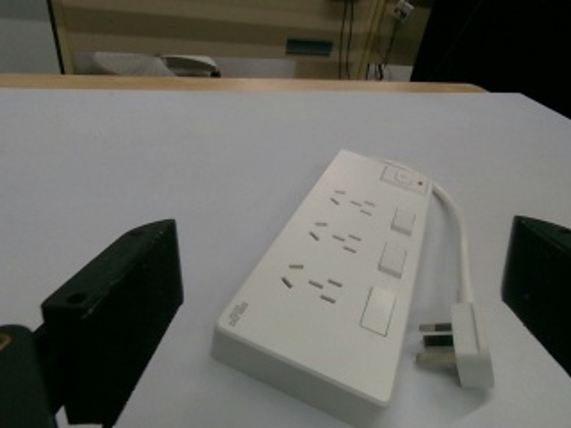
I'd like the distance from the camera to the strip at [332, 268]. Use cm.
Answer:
22.1 cm
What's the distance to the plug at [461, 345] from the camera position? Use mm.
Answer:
185 mm
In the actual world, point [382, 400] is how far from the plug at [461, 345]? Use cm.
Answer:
5.2 cm
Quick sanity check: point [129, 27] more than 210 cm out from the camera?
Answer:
No
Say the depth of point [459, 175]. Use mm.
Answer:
391 mm
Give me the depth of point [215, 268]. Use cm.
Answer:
24.1 cm
